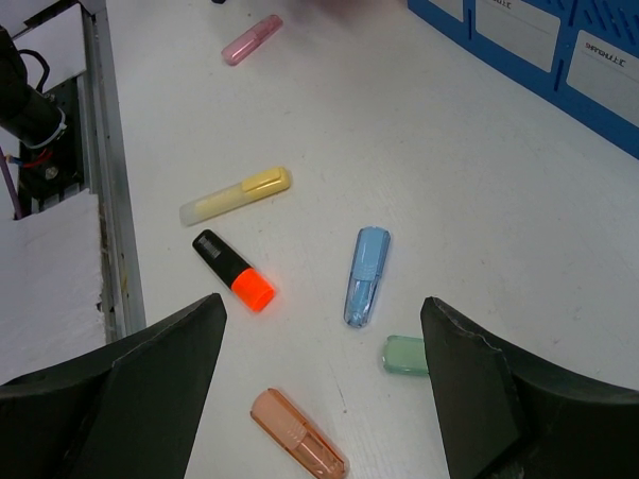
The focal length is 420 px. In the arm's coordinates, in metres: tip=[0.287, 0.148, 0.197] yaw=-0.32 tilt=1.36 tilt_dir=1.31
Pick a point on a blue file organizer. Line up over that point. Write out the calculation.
Blue file organizer: at (600, 57)
Spot straight below the gripper: (392, 389)
Offset right in the image ≈ 0.170 m
Offset up in the image ≈ 0.209 m
Image right, in the arm's axes = (cos(yaw), sin(yaw)) = (cos(-0.32), sin(-0.32)) = (0.949, -0.315)
Image up, in the arm's axes = (-sin(yaw), cos(yaw)) = (0.315, 0.949)
Move = offset right × image right + offset up × image up = 0.170 × (0.949, -0.315) + 0.209 × (0.315, 0.949) = (0.227, 0.145) m
New position = tip + move = (0.287, 0.148) + (0.227, 0.145) = (0.514, 0.293) m
Length of the move = √(0.227² + 0.145²) = 0.269 m
Lined up to begin with (within 0.02 m)? 0.269 ≥ 0.02, so no
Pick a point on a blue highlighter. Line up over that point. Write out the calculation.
Blue highlighter: at (374, 239)
Spot straight below the gripper: (392, 389)
Offset right in the image ≈ -0.008 m
Offset up in the image ≈ 0.119 m
Image right, in the arm's axes = (cos(yaw), sin(yaw)) = (cos(-0.32), sin(-0.32)) = (0.949, -0.315)
Image up, in the arm's axes = (-sin(yaw), cos(yaw)) = (0.315, 0.949)
Move = offset right × image right + offset up × image up = -0.008 × (0.949, -0.315) + 0.119 × (0.315, 0.949) = (0.030, 0.115) m
New position = tip + move = (0.287, 0.148) + (0.030, 0.115) = (0.317, 0.263) m
Length of the move = √(0.030² + 0.115²) = 0.119 m
Lined up to begin with (within 0.02 m)? 0.119 ≥ 0.02, so no
